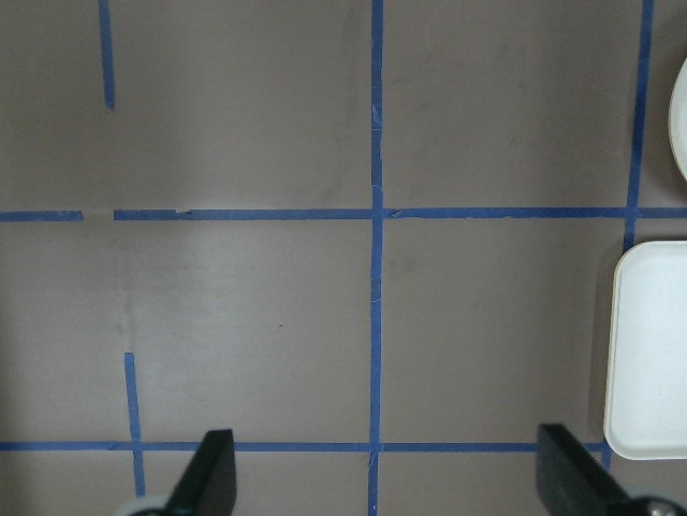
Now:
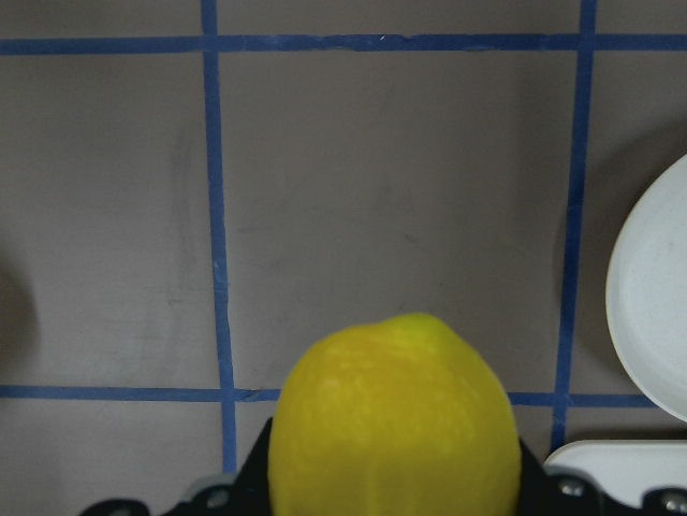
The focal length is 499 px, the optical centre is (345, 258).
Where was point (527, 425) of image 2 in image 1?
[604, 233]
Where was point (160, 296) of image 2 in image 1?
[330, 134]
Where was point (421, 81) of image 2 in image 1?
out of view
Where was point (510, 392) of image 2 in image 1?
[592, 207]
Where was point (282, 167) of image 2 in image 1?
[428, 30]
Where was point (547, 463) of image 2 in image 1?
[621, 263]
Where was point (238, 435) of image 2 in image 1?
[384, 246]
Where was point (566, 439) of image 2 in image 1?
[634, 243]
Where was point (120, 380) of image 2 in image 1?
[295, 203]
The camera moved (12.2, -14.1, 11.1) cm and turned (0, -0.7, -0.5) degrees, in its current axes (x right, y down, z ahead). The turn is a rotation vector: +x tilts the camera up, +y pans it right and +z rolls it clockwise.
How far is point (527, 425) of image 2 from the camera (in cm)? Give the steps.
In image 1: (604, 233)
Lens distortion: small
Corrected for the turn = (604, 233) rotated by (0, 0.7, 0.5) degrees = (612, 235)
Parallax in y = 235 - 425 = -190 px
Pixels from centre = 235 - 258 = -23 px
Depth = (focal length * move down - pixels from centre * move ahead) / parallax = (499 * (-14.1) - (-23) * 11.1) / (-190) = (-7035.9 - (-255.3)) / (-190) = -6780.6 / (-190) = 35.7 cm
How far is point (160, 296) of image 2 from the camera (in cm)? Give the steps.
In image 1: (330, 134)
Lens distortion: small
Corrected for the turn = (330, 134) rotated by (0, 0.7, 0.5) degrees = (337, 134)
Parallax in x = 337 - 160 = 177 px
Pixels from centre = 337 - 345 = -8 px
Depth = (focal length * move right - pixels from centre * move ahead) / parallax = (499 * 12.2 - (-8) * 11.1) / 177 = (6087.8 - (-88.8)) / 177 = 6176.6 / 177 = 34.9 cm
